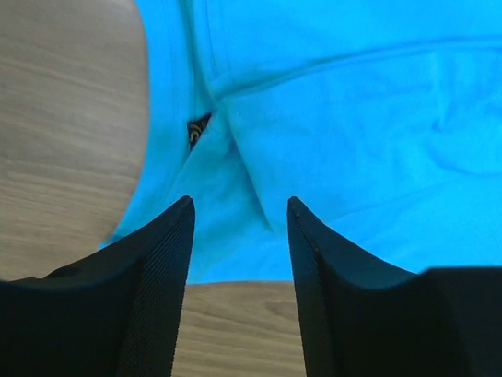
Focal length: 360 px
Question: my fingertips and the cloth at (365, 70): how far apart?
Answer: 92 millimeters away.

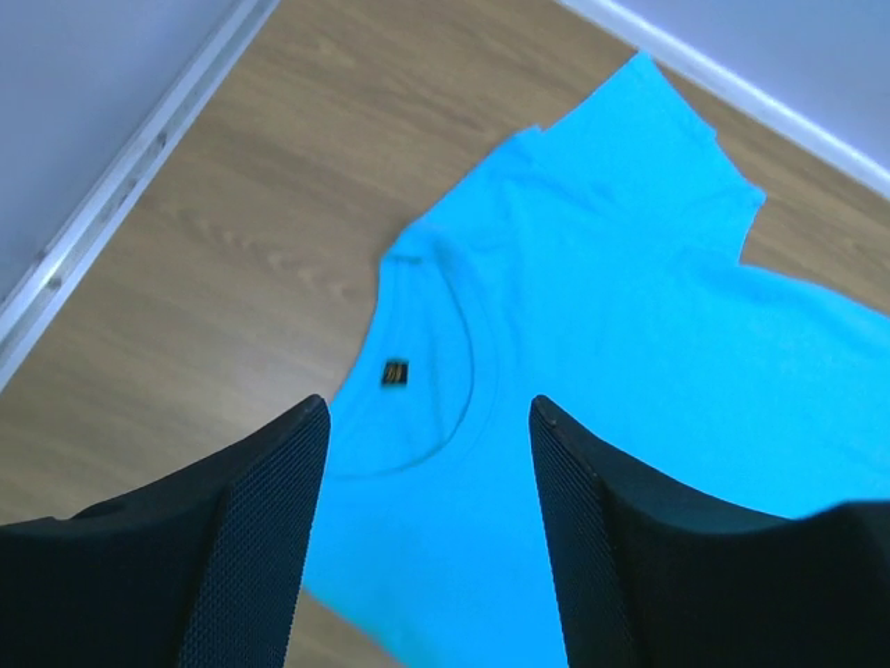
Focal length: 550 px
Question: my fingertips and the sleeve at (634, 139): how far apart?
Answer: 380 millimeters away.

